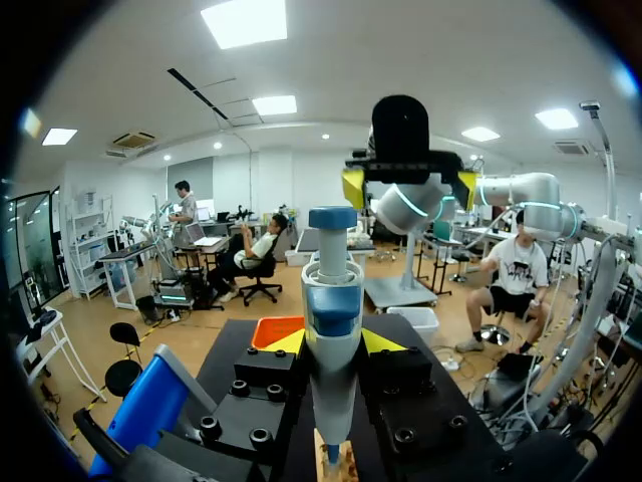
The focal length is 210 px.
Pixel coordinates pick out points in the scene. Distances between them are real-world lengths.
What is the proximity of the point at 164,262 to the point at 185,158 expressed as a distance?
139.58 inches

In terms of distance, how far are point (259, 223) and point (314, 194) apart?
1773 mm

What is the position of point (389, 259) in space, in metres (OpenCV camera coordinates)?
(1.188, 0.175, 4.211)

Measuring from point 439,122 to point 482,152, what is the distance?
6.517ft

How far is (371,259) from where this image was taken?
4217mm

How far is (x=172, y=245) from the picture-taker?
232.8cm

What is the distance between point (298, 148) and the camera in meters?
4.854

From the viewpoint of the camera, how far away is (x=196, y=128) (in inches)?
105.71

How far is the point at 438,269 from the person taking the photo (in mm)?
3366

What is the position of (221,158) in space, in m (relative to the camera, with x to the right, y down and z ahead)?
(-2.879, -2.431, 4.669)

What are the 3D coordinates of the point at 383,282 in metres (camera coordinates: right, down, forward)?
(0.707, 0.427, 2.789)

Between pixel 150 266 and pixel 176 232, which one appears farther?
pixel 150 266

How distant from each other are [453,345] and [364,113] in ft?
11.431

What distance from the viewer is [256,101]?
7.249ft

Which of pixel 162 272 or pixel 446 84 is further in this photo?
pixel 162 272

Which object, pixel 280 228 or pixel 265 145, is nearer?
pixel 280 228

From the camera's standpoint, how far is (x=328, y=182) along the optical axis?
515.6cm

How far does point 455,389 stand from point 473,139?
497.2cm

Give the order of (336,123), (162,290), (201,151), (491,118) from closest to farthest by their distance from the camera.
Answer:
(162,290)
(491,118)
(336,123)
(201,151)

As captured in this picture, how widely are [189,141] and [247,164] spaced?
194.3cm

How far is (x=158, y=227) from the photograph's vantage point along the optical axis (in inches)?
84.25

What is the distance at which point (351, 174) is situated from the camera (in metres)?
0.176

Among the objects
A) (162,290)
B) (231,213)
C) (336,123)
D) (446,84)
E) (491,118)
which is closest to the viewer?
(446,84)
